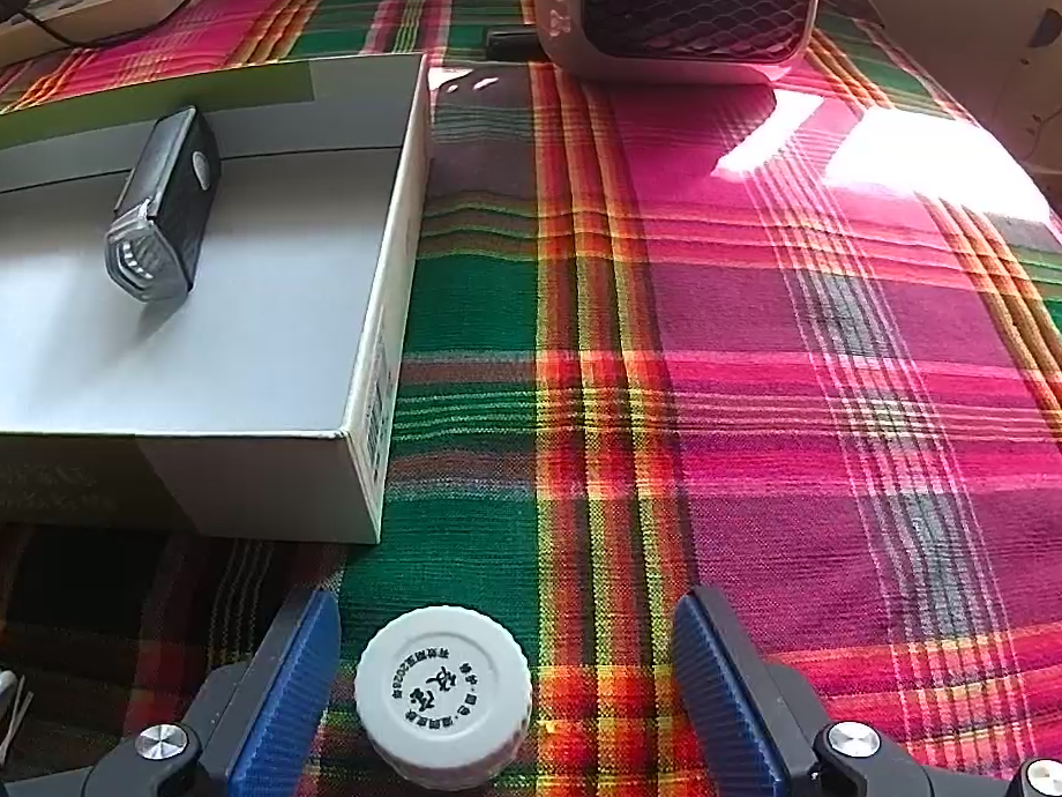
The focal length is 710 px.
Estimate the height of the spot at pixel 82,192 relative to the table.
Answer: roughly 0.0 cm
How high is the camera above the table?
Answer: roughly 12.1 cm
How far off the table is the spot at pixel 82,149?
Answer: roughly 1.6 cm
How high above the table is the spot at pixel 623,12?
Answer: roughly 3.6 cm
